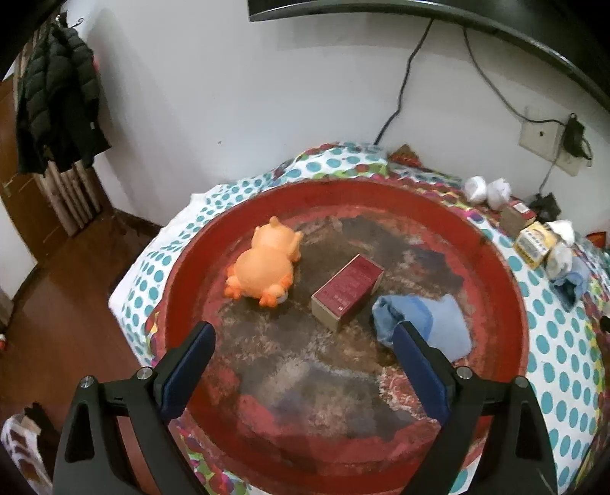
- What's the camera's distance to the spot at pixel 302,321?
a: 7.7 in
b: 3.8 in
c: 1.0 in
d: 1.9 in
- a
- How far is the spot at pixel 225,387 from me, looking through this camera?
a: 2.3 in
b: 3.8 in
c: 6.1 in
- c
- Tell me the distance from the camera to the spot at pixel 407,320.
a: 8.7 in
b: 1.9 in
c: 3.2 in
d: 5.3 in
- d
- Guess how far the spot at pixel 150,277 is from the lens.
a: 15.2 in
b: 7.1 in
- a
- Which is further off, the spot at pixel 231,218 or the spot at pixel 310,453?
a: the spot at pixel 231,218
b: the spot at pixel 310,453
- a
